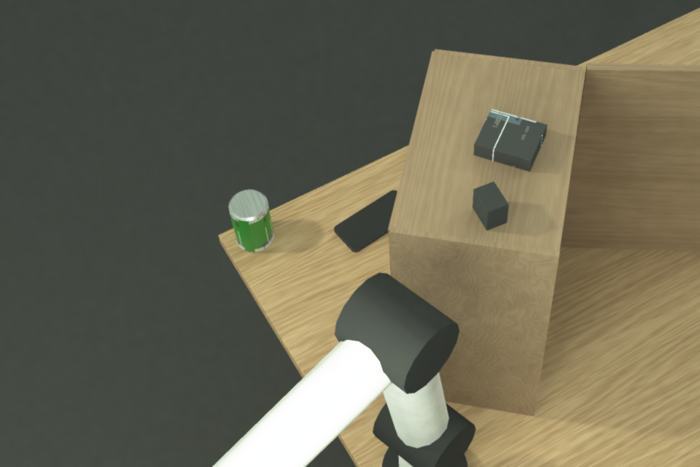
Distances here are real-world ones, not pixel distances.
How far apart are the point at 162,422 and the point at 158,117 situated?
40.84 inches

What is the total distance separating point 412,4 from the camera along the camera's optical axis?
3.79 metres

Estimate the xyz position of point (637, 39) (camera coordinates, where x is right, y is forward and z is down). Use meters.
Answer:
(0.622, 2.510, -0.420)

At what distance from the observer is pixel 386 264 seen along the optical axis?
2207 millimetres

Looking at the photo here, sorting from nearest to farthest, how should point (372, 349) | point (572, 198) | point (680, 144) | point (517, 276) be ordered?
point (372, 349) < point (517, 276) < point (680, 144) < point (572, 198)

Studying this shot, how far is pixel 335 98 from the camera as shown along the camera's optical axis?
356.7 cm

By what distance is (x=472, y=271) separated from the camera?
1.68m

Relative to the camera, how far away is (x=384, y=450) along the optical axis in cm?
198.5

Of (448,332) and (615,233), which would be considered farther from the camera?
(615,233)

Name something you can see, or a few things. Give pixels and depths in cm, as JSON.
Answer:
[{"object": "phone", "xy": [367, 223], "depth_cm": 225.6}, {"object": "block", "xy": [490, 206], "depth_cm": 161.2}]

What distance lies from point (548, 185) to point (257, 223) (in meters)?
0.67

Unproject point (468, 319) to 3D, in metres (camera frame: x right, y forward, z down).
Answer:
(0.183, 1.794, 0.132)

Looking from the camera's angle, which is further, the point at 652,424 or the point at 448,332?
the point at 652,424

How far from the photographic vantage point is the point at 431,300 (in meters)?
1.77

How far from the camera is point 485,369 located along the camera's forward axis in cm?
191.0

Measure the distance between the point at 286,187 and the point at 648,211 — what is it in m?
1.48

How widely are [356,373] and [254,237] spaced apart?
2.560ft

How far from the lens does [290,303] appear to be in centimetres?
216.9
